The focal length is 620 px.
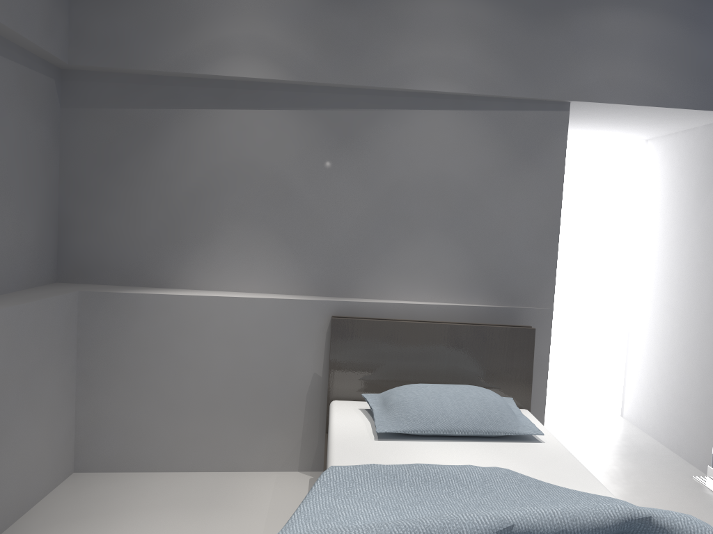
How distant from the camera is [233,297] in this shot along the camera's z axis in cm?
308

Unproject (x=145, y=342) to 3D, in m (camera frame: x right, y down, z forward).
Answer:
(-1.03, 0.37, 3.03)

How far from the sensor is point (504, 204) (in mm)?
3280

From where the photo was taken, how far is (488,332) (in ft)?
10.2

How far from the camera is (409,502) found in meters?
1.89

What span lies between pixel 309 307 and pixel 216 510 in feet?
3.39

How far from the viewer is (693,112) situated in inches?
131

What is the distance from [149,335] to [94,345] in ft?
0.86

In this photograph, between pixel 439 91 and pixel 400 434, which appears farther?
pixel 439 91

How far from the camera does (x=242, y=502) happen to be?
2819mm

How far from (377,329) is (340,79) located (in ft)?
4.19

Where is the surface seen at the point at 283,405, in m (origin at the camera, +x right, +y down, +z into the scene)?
(-0.37, 0.71, 3.16)

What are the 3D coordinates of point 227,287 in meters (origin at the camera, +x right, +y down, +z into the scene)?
(-0.68, 0.11, 3.27)

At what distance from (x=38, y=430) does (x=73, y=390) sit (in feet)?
1.06

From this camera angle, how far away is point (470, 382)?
10.2 ft

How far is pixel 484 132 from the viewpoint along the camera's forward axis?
325 cm

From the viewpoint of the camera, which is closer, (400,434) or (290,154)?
(400,434)

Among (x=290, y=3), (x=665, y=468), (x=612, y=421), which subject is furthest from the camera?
(x=612, y=421)

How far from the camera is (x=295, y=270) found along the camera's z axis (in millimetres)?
3269

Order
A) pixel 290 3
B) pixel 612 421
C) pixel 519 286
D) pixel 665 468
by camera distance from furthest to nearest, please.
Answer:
pixel 612 421 > pixel 665 468 > pixel 519 286 > pixel 290 3

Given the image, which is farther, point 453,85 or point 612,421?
point 612,421

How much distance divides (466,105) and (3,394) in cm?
251

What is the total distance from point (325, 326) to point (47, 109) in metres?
1.74
